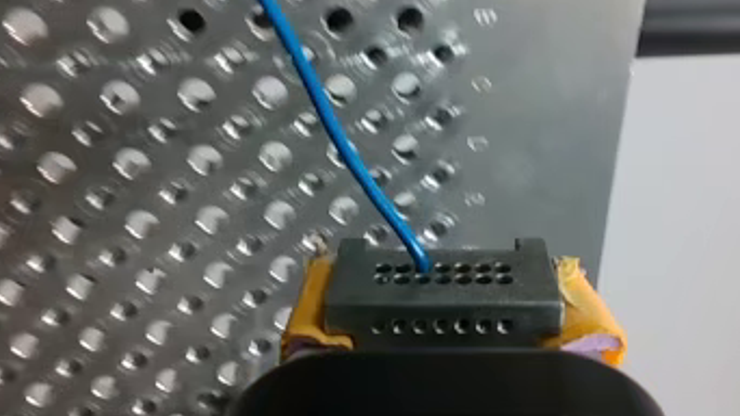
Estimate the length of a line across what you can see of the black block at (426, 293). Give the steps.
Real size ~ 4.0 cm
Edge pixels: (325, 293), (557, 293)
Size in pixels = 557 - 325 = 232 px
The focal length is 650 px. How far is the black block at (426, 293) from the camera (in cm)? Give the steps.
Distance from the camera = focal length * real size / size in pixels = 650 * 4.0 / 232 = 11.2 cm
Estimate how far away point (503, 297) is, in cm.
11.0
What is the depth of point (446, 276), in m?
0.12
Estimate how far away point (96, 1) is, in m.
0.17
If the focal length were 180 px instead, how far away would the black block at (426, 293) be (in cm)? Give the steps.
Distance from the camera = focal length * real size / size in pixels = 180 * 4.0 / 232 = 3.1 cm
